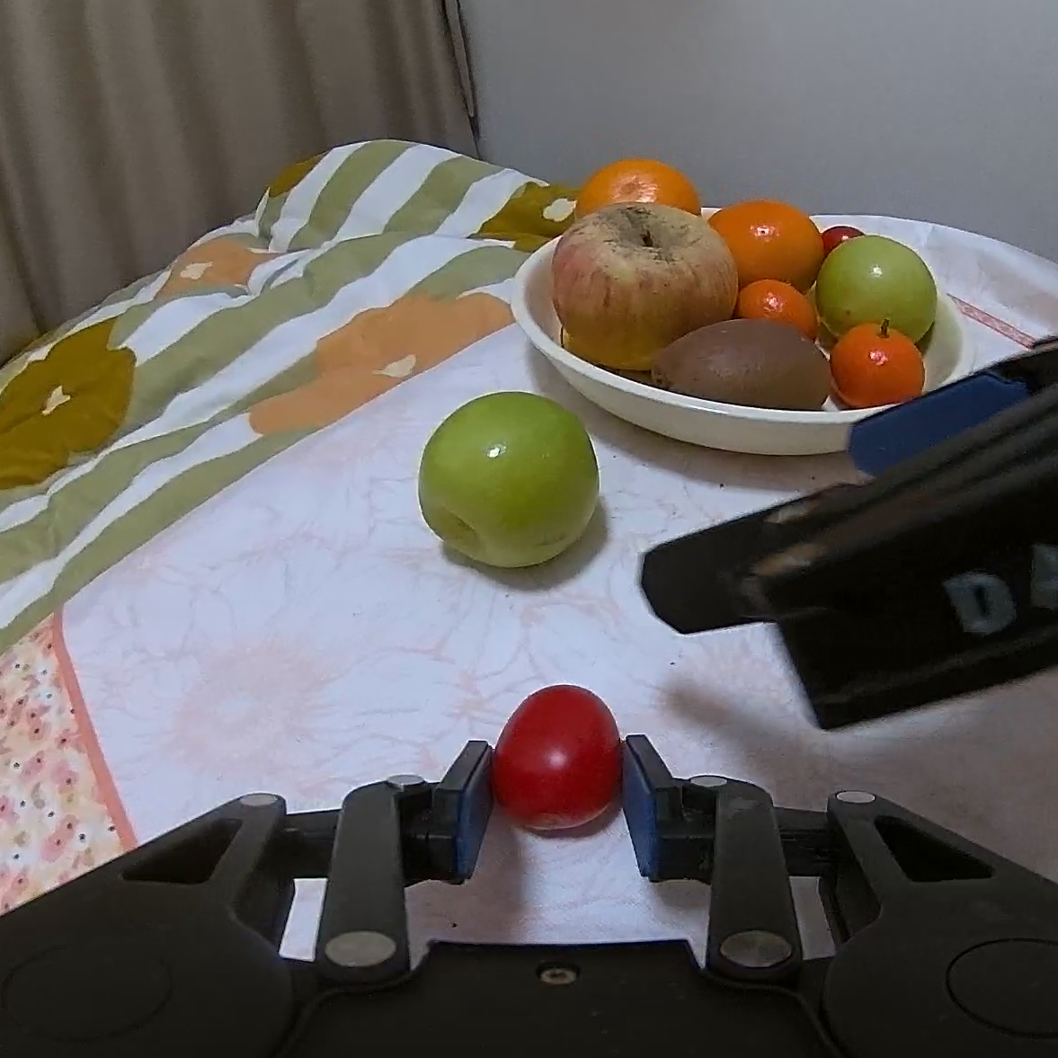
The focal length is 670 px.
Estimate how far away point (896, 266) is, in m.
0.23
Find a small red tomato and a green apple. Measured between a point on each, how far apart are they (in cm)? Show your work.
Small red tomato: pixel (556, 752), depth ≈ 13.9 cm
Green apple: pixel (506, 468), depth ≈ 17.6 cm
Gap in the image plane ≈ 6.9 cm
Depth gap = 17.6 − 13.9 = 3.7 cm
Total distance = √(gap in the image plane² + depth gap²) = √(6.9² + 3.7²) = 7.8 cm
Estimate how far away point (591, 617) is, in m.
0.20
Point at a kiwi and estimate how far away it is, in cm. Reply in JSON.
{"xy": [746, 363], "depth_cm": 20.5}
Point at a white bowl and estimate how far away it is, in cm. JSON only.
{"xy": [691, 420], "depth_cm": 20.7}
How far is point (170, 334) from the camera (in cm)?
62.3
